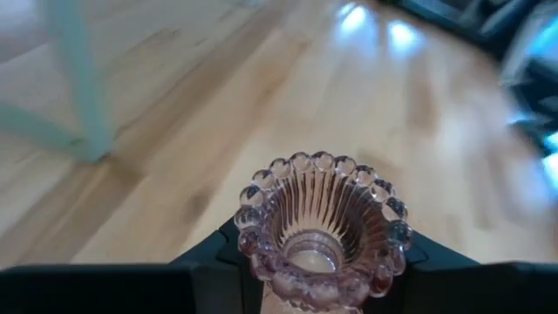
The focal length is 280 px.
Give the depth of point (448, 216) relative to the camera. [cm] Roughly 27.2 cm
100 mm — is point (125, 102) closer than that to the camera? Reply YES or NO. NO
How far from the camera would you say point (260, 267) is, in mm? Roughly 65 mm
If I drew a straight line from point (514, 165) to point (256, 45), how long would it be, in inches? Roughly 15.6 in
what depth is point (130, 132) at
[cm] Roughly 21.4 cm
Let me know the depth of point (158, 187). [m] Roughly 0.192 m
